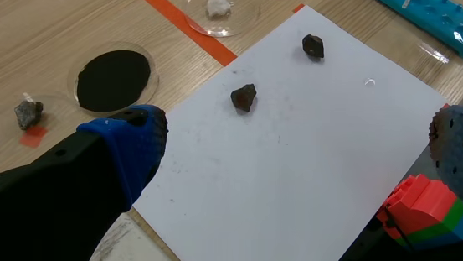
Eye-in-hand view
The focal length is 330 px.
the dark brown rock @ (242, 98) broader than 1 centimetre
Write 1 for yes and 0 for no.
1
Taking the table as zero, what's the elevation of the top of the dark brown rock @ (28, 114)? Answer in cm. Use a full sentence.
Measured up from the table, the highest point of the dark brown rock @ (28, 114) is at 2.1 centimetres.
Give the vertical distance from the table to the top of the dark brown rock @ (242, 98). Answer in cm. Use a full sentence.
The top of the dark brown rock @ (242, 98) is 1.5 centimetres above the table.
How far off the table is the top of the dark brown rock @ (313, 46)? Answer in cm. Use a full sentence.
The top of the dark brown rock @ (313, 46) is 1.8 centimetres above the table.
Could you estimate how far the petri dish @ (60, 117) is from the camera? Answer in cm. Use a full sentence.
In camera coordinates, the petri dish @ (60, 117) has a depth of 32.2 centimetres.
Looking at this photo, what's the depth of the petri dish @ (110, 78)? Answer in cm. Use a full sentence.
The camera sees the petri dish @ (110, 78) at a depth of 34.4 centimetres.
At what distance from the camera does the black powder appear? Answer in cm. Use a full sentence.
The estimated depth of the black powder from the camera is 34.2 centimetres.
